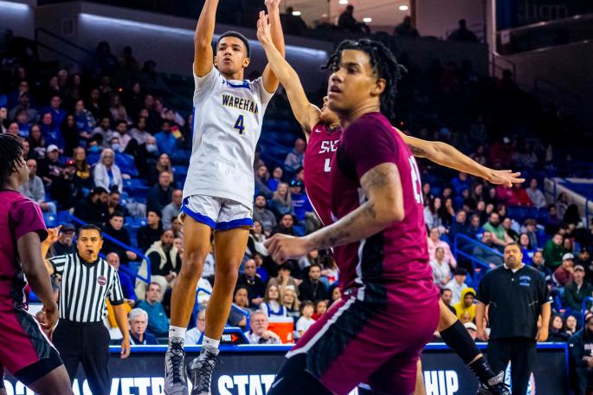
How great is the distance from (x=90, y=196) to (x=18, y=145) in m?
10.0

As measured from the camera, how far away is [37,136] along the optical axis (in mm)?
16357

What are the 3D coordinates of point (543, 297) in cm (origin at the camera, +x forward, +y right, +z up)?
(1358, 312, -127)

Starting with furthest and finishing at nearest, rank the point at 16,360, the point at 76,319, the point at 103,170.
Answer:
the point at 103,170, the point at 76,319, the point at 16,360

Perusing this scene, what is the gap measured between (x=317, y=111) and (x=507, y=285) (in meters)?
7.40

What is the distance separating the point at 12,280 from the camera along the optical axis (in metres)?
5.73

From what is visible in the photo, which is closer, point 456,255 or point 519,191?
point 456,255

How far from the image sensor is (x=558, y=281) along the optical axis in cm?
2011

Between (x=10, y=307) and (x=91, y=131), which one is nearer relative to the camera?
(x=10, y=307)

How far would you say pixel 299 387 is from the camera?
4509mm

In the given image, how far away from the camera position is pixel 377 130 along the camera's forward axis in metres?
4.53

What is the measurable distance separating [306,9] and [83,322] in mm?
20664

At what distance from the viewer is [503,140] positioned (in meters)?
27.1

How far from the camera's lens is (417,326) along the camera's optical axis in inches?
182

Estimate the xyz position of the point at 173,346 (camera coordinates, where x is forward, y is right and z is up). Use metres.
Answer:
(7.01, -0.81, -0.99)

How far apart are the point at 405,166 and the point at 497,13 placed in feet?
97.2

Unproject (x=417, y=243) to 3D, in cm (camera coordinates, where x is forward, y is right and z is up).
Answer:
(471, 53, -20)

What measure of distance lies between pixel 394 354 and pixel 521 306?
9.04 metres

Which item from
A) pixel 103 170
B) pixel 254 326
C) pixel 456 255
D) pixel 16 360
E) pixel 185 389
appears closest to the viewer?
pixel 16 360

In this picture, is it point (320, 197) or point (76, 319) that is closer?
point (320, 197)

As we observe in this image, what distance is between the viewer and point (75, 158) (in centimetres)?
1641

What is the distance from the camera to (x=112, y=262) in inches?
549

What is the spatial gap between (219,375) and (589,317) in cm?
632
